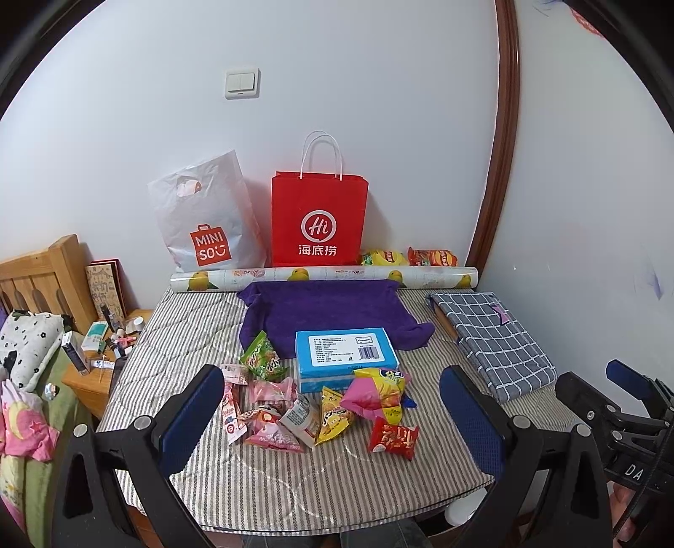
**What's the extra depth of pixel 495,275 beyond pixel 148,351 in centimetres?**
37.7 cm.

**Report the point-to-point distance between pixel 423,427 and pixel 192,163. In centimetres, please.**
79.7 cm.

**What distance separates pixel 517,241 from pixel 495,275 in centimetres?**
16.2 cm.

